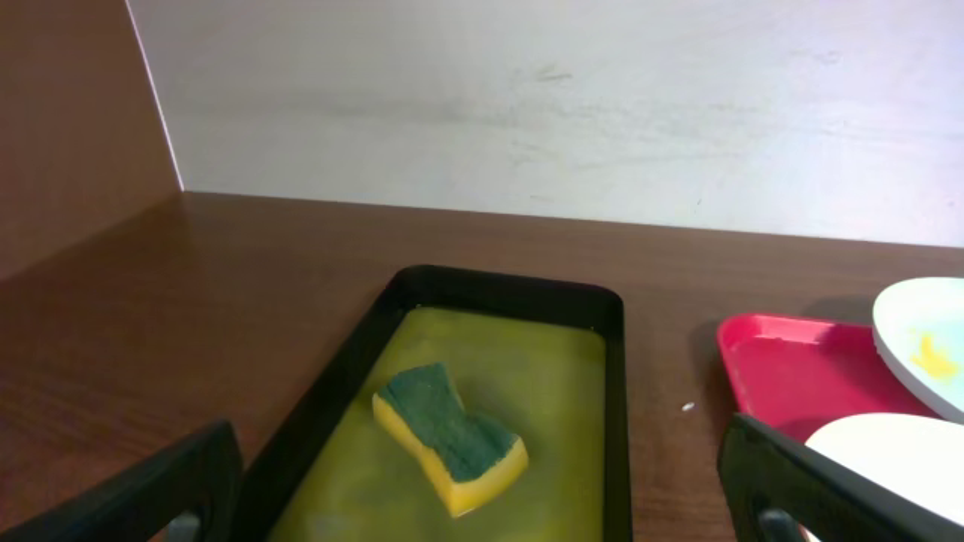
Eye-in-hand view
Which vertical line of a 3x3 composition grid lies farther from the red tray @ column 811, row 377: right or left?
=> Left.
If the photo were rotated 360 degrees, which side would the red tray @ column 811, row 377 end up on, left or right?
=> Right.
